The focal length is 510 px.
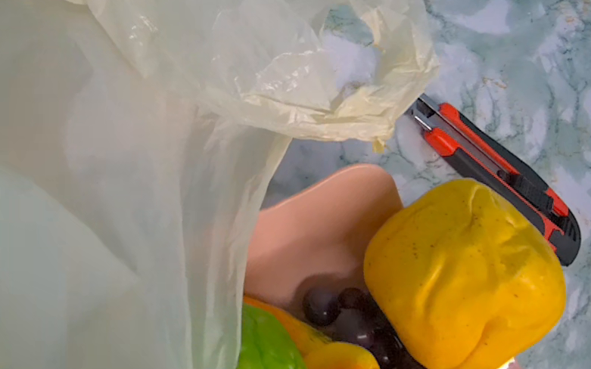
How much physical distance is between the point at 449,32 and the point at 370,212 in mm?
196

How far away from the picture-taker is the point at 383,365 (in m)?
0.28

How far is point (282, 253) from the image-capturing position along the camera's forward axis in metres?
0.27

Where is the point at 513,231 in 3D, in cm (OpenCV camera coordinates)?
(8.6, 1.6, 24.0)

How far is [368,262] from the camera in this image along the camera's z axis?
0.27 meters

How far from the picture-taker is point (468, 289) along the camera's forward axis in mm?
230

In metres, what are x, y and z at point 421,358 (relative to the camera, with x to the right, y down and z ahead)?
(0.050, 0.069, 0.250)

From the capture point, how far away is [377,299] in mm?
258

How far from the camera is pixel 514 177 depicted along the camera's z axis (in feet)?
1.33

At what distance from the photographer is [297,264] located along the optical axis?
28.3cm

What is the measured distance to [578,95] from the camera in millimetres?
488

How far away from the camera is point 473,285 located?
230mm

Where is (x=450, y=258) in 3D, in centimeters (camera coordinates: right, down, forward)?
(6.0, 2.6, 23.2)
